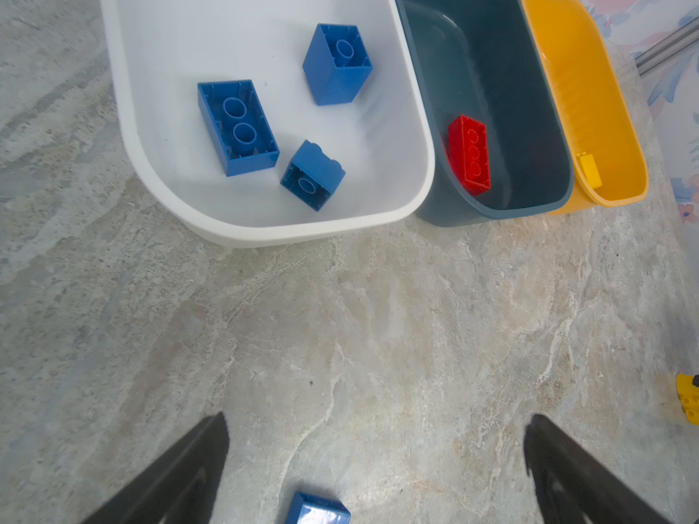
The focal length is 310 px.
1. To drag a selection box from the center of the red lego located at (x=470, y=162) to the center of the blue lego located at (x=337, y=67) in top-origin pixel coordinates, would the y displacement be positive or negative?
negative
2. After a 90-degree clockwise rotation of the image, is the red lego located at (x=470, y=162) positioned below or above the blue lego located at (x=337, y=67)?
below
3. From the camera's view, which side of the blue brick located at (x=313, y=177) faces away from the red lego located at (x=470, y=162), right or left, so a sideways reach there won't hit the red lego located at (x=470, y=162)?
left
